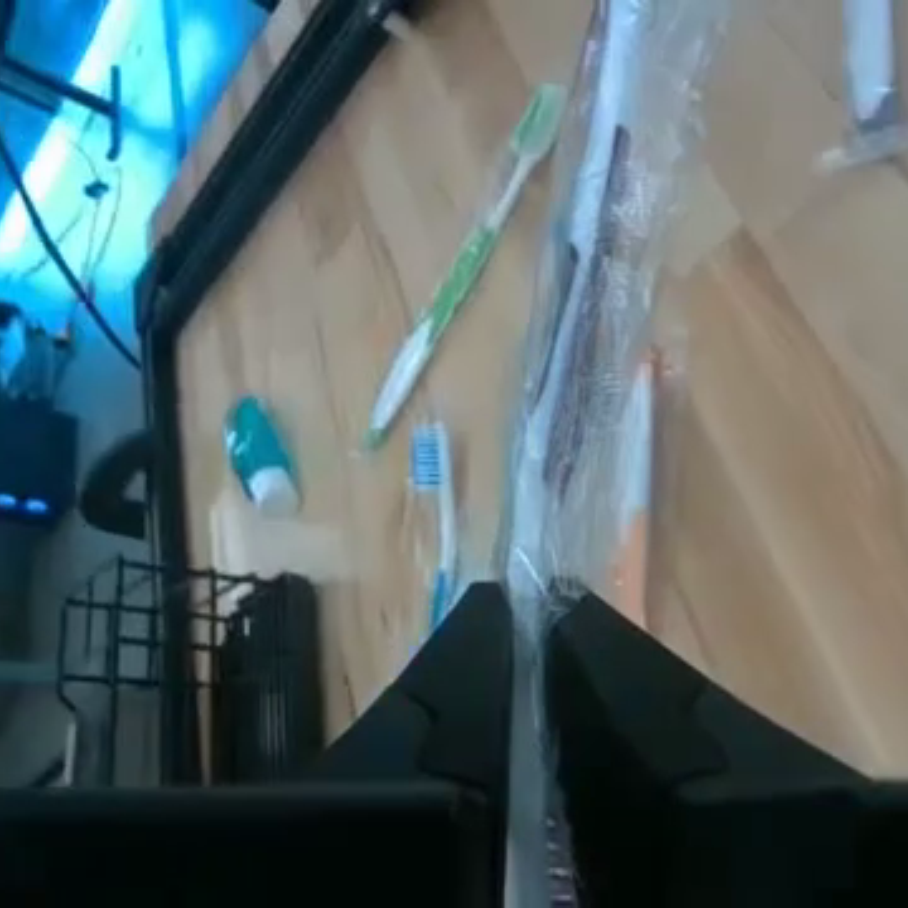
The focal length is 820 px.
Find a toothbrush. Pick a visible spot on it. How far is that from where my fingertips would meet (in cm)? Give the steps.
Where the fingertips would meet: at (529, 604), depth ≈ 11.0 cm
Toothbrush: at (541, 122), depth ≈ 35.9 cm
Ahead = object depth - fingertip depth = 35.9 - 11.0 = 24.9 cm
Right of the fingertips ≈ 2.8 cm
Down from the fingertips ≈ -16.8 cm
Straight-line distance = sqrt(ahead^2 + right^2 + down^2) = sqrt(24.9^2 + 2.8^2 + (-16.8)^2) = 30.2 cm
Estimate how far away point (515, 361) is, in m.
0.346
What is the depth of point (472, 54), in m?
0.421
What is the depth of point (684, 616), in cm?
26.0
